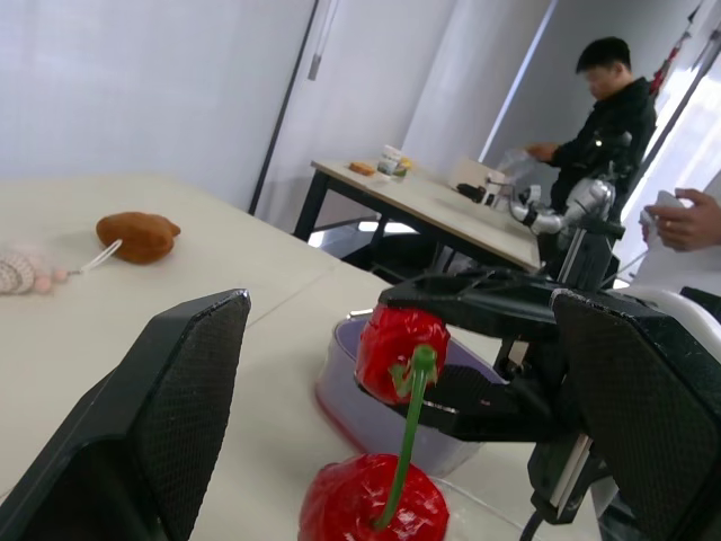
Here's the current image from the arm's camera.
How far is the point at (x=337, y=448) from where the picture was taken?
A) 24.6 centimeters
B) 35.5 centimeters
B
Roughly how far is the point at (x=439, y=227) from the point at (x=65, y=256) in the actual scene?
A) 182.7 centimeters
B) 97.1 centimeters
B
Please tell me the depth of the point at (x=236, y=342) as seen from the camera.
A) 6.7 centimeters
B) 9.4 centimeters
B
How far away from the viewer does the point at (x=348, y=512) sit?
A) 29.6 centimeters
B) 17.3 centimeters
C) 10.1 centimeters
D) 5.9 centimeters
C
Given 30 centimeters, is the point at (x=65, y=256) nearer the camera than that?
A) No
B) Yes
A
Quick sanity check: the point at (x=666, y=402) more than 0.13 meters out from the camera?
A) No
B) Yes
A
